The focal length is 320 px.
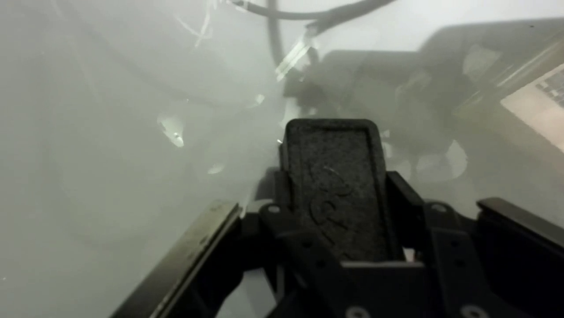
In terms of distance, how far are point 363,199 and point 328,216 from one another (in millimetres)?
19

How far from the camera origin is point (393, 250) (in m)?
0.138

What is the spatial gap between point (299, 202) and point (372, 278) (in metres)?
0.061

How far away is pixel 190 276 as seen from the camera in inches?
3.45

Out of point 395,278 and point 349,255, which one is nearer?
point 395,278

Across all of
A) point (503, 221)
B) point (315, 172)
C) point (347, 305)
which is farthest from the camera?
point (315, 172)

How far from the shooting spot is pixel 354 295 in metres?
0.074

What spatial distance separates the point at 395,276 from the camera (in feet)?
0.303

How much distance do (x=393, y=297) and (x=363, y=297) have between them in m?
0.015

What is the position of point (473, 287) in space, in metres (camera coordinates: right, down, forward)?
(0.046, 0.031, 0.078)

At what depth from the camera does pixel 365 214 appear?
14.8 cm

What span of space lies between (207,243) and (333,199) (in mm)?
69

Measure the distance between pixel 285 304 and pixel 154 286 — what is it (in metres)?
0.034

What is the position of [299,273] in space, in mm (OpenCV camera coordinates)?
(5, 30, 86)

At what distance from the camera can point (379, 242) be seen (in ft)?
0.464

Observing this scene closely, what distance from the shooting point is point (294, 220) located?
0.114 metres

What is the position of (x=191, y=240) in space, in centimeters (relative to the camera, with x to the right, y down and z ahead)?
(-2.9, 2.6, 10.2)

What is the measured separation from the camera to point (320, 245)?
0.095 metres

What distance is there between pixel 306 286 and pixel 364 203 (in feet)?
0.256

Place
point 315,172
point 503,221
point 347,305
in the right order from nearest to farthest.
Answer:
1. point 347,305
2. point 503,221
3. point 315,172

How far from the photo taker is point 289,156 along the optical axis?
0.527ft

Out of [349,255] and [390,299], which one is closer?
[390,299]

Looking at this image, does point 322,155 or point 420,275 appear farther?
point 322,155
